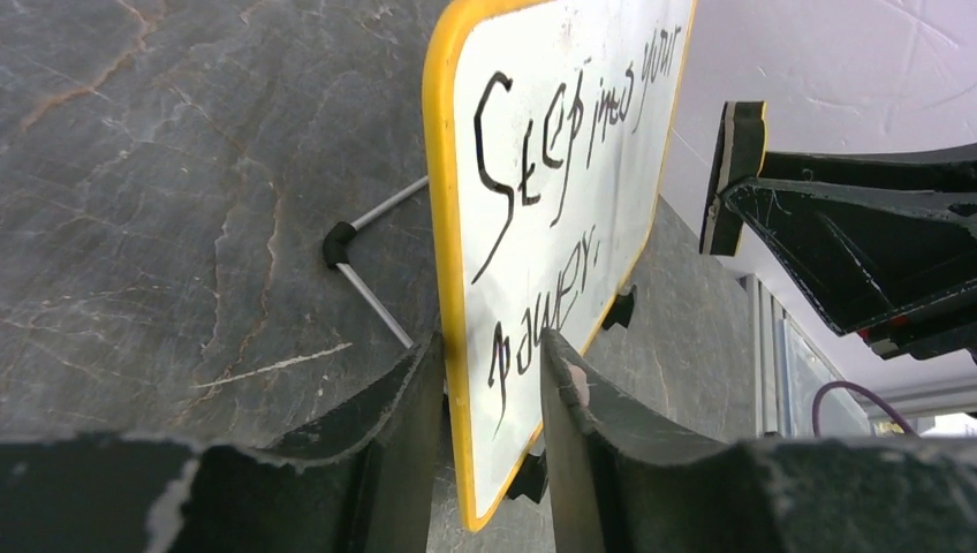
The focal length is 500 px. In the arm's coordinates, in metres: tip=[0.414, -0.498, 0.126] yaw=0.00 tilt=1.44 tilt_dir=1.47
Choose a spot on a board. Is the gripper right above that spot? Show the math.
Board: pixel (551, 74)
Where the gripper would land: (474, 348)
Gap right in the image: about -0.007 m, ignoring height (the point only appears right of the landing spot because of the viewpoint)
Gap up in the image: about 0.072 m
Image right, in the arm's axes = (cos(yaw), sin(yaw)) = (cos(0.00), sin(0.00)) = (1.000, 0.000)
Image up, in the arm's axes = (-sin(yaw), cos(yaw)) = (0.000, 1.000)
Move = gap right * image right + gap up * image up = -0.007 * (1.000, 0.000) + 0.072 * (0.000, 1.000) = (-0.007, 0.072) m
New position = tip + move = (0.414, -0.498) + (-0.007, 0.072) = (0.407, -0.426) m
Distance to move = sqrt((-0.007)^2 + 0.072^2) = 0.072 m
Lined up (within 0.02 m)? 0.072 >= 0.02, so no
